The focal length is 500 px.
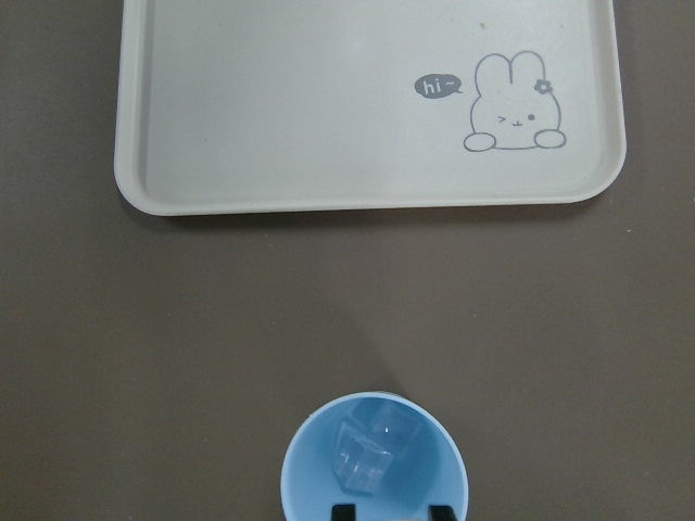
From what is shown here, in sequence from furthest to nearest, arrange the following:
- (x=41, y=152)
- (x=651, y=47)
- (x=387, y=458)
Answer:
(x=41, y=152) → (x=651, y=47) → (x=387, y=458)

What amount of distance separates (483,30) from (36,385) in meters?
0.357

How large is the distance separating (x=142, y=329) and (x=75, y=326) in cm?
4.5

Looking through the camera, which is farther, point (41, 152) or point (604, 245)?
point (41, 152)

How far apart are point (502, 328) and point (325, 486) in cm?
13.1

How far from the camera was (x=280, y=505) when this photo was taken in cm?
28.8

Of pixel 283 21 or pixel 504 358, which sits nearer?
pixel 504 358

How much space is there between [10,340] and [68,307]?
0.143ft

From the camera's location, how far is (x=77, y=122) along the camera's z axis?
0.335 m

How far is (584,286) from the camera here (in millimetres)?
288

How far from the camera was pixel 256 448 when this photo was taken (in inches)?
11.57

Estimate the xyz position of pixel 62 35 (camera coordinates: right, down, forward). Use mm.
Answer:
(-198, -155, 346)

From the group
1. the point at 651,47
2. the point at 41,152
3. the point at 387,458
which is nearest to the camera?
the point at 387,458

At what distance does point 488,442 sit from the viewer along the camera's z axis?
28.1cm

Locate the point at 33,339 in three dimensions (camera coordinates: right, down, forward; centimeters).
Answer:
(-20.0, 5.1, 31.7)

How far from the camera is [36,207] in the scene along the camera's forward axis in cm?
33.0

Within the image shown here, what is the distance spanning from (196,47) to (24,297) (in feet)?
0.649

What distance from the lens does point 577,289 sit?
0.288 meters

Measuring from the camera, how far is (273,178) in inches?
12.41

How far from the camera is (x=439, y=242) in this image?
300mm

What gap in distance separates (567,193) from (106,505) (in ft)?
1.076

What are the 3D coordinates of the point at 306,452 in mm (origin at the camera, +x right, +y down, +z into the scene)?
(-20, 91, 236)

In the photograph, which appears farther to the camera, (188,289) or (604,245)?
(188,289)
